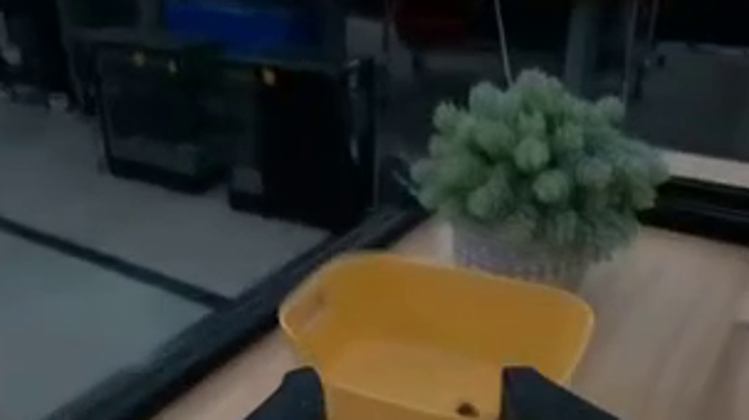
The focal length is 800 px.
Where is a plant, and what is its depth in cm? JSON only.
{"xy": [532, 174], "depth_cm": 47.6}
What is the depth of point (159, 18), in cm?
348.0
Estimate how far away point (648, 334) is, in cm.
50.5
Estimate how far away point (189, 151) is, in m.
2.926
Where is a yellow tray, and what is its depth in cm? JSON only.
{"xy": [406, 327], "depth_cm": 49.3}
